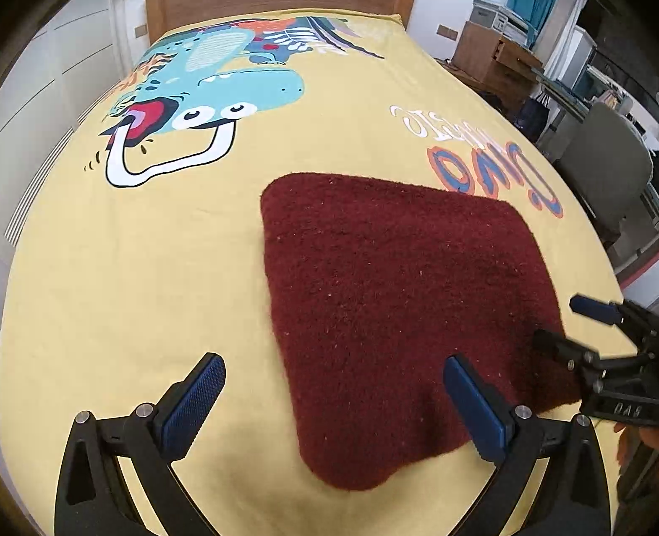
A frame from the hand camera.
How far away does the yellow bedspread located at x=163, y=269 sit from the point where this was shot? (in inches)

8.9 in

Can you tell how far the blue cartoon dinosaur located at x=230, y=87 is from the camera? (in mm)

448 mm

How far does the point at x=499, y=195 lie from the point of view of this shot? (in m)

0.345 m

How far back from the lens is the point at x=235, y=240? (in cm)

25.1 cm

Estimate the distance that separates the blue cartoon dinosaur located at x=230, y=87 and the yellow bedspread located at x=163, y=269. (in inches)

18.2 in

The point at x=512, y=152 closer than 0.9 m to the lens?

Yes

